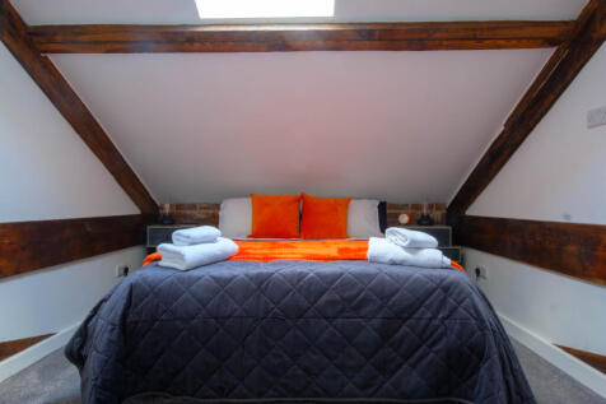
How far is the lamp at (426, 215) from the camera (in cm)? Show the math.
Endpoints: (425, 203), (425, 225)
Actual size: about 20.9 cm
Apparent size = 225 - 203 = 22 px
Focal length: about 250 px
Depth = focal length * actual size / apparent size = 250 * 20.9 / 22 = 237.5 cm
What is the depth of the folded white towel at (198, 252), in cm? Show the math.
Endpoints: (159, 260), (238, 251)
Actual size: about 39.9 cm
Apparent size = sqrt((238 - 159)^2 + (260 - 251)^2) = 80 px
Depth = focal length * actual size / apparent size = 250 * 39.9 / 80 = 124.7 cm
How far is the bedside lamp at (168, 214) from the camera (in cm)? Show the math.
Endpoints: (163, 203), (169, 225)
Actual size: about 19.9 cm
Apparent size = sqrt((169 - 163)^2 + (225 - 203)^2) = 23 px
Depth = focal length * actual size / apparent size = 250 * 19.9 / 23 = 216.3 cm
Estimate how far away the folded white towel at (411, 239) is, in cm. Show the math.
Endpoints: (384, 234), (438, 244)
Actual size: about 28.1 cm
Apparent size = sqrt((438 - 384)^2 + (244 - 234)^2) = 55 px
Depth = focal length * actual size / apparent size = 250 * 28.1 / 55 = 127.7 cm
